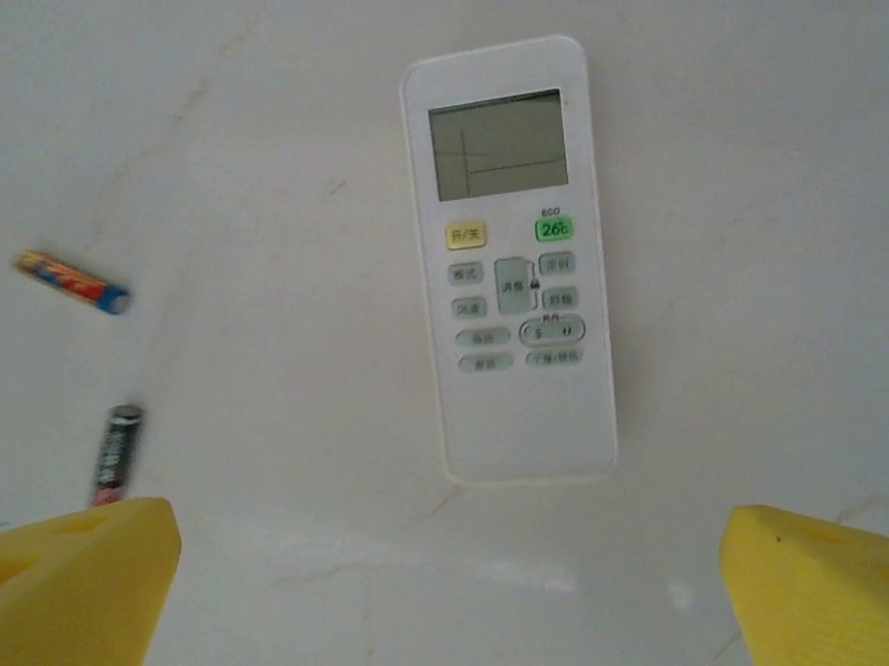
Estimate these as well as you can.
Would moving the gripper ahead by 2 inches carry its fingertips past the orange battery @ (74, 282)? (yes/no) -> no
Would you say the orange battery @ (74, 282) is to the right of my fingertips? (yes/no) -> no
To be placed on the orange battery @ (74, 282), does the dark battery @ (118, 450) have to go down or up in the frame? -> up
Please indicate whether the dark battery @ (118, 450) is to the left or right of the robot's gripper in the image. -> left
